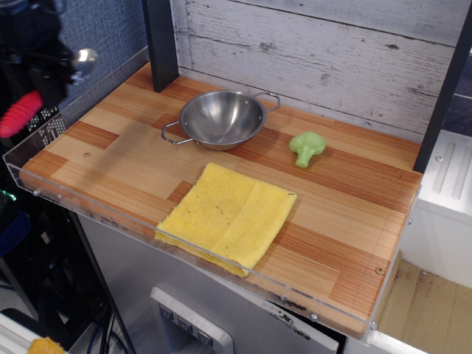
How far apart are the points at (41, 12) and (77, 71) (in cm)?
5.5
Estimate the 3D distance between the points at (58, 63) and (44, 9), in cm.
4.5
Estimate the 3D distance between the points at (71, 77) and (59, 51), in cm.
2.3
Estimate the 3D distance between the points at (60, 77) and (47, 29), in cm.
4.2
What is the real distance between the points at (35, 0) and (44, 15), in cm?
1.6
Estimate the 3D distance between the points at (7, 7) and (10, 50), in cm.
4.7
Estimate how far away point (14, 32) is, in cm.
36.5
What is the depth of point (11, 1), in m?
0.342
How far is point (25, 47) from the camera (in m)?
0.374
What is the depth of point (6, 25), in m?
0.363
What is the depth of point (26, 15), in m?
0.363
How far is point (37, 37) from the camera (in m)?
0.382
